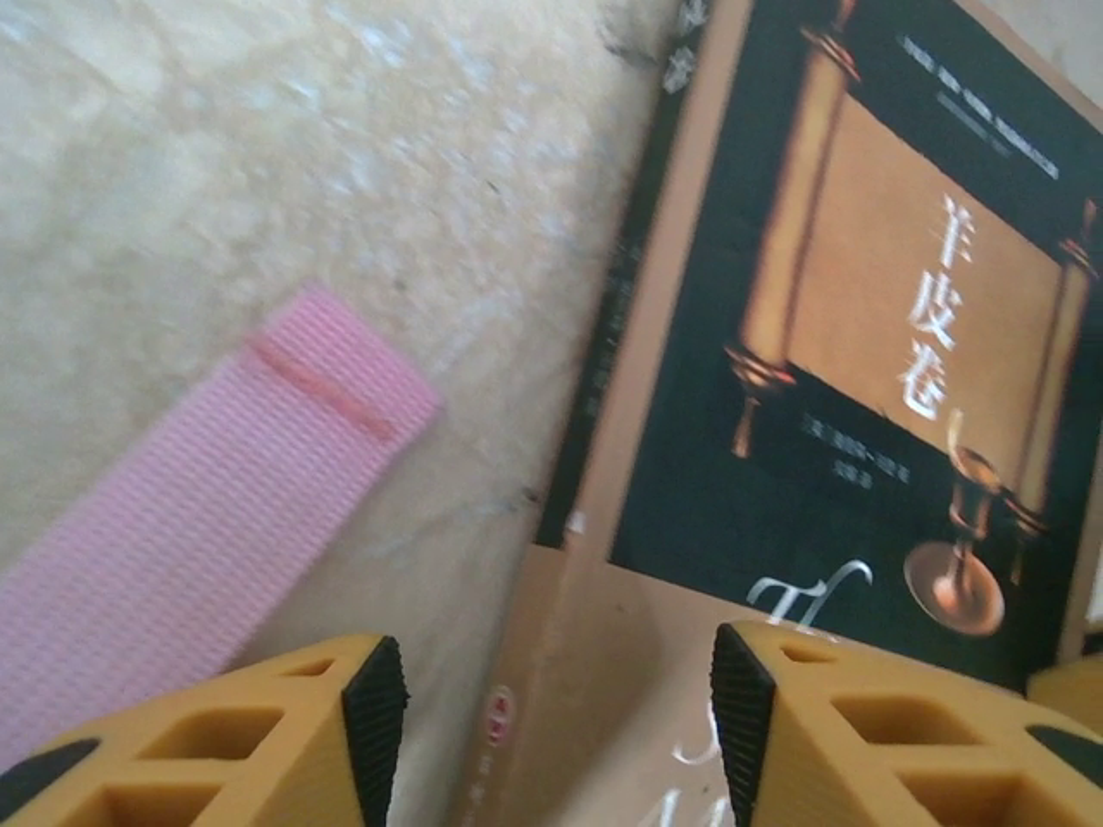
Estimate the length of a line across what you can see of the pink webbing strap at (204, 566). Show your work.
Physical size ≈ 2.7 cm
Opposite edges: (111, 472), (261, 624)
Size in the image = sqrt((261 - 111)^2 + (624 - 472)^2) = 214 px
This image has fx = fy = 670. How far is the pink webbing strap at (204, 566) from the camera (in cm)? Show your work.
Distance = focal length * physical size / size in the image = 670 * 2.7 / 214 = 8.5 cm
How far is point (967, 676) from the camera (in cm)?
13.7
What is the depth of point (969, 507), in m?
0.14
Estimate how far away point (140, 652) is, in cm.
8.1
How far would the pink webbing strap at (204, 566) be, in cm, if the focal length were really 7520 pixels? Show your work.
Distance = focal length * physical size / size in the image = 7520 * 2.7 / 214 = 94.9 cm
